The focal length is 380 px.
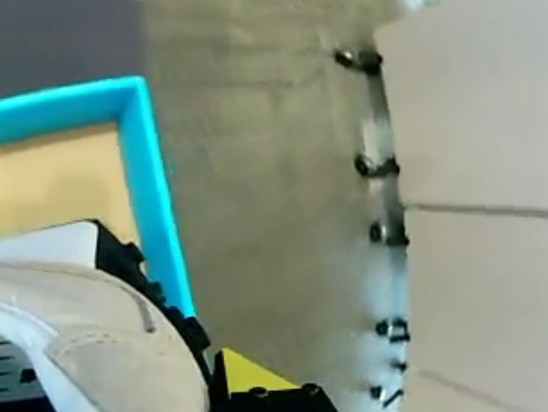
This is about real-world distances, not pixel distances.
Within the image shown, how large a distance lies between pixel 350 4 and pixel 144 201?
5.686ft

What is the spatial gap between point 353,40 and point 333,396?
169.7 centimetres

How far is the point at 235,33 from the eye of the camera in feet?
4.388

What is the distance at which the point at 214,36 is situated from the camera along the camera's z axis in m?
1.289

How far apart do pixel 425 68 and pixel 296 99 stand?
571 mm

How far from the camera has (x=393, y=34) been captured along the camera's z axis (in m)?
1.519

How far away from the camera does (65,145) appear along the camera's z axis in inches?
14.41

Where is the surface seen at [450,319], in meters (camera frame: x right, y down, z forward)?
(0.808, 0.488, 1.505)

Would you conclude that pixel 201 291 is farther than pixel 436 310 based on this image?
No

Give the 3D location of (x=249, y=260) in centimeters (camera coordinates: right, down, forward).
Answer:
(-8.7, 20.0, 137.8)

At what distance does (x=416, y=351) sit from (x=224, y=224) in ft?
3.896

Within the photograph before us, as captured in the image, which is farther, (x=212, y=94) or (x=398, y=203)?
(x=398, y=203)

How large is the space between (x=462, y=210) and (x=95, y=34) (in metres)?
1.419

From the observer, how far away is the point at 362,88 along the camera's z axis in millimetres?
1685

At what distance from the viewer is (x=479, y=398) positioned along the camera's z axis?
1345 millimetres

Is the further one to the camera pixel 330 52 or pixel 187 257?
pixel 330 52

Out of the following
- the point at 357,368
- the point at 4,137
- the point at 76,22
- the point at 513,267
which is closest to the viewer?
the point at 4,137

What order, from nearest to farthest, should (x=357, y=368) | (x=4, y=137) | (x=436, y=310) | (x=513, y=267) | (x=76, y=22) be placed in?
(x=4, y=137), (x=76, y=22), (x=513, y=267), (x=436, y=310), (x=357, y=368)

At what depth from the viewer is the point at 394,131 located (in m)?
1.647

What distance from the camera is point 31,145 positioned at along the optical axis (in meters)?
0.346

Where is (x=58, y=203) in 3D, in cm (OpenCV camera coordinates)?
(-23.4, -0.4, 36.4)

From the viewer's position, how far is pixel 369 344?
69.22 inches

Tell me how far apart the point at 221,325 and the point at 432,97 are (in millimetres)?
1222
